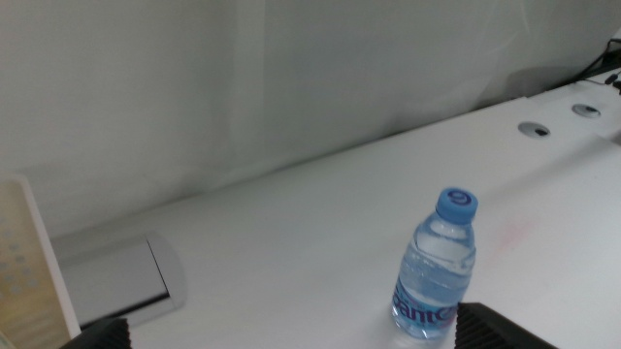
The point at [35, 214] appears at a camera distance of 0.382 m.
Taking the point at [258, 262] as the reference, the point at [559, 186] is farther away by 0.080 m.
The point at [232, 23] lies at roughly 0.443 m from the camera.
The point at [147, 243] is at a depth of 0.517 m.
In this image, the depth of the point at [187, 230] is roughly 0.534 m.
The estimated depth of the point at [383, 275] from the camera is 0.481 m.
